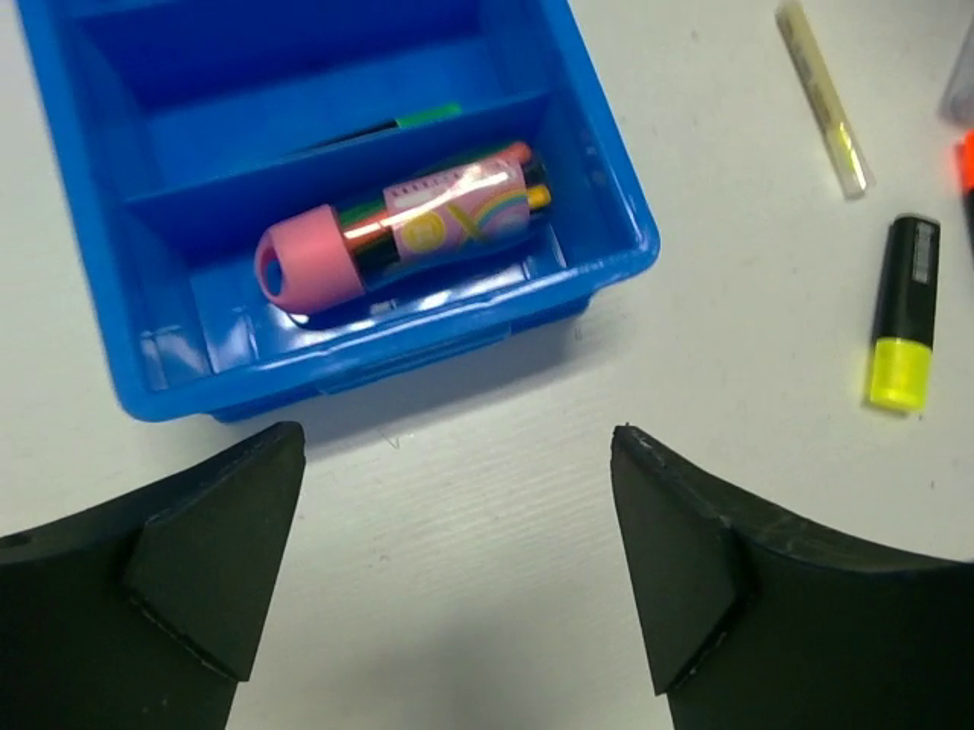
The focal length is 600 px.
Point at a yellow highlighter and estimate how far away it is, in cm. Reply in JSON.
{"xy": [903, 312], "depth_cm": 30.3}
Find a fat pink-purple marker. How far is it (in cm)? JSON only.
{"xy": [404, 221], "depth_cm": 25.4}
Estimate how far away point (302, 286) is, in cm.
25.2
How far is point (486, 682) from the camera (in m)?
0.27
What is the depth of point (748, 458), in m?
0.30
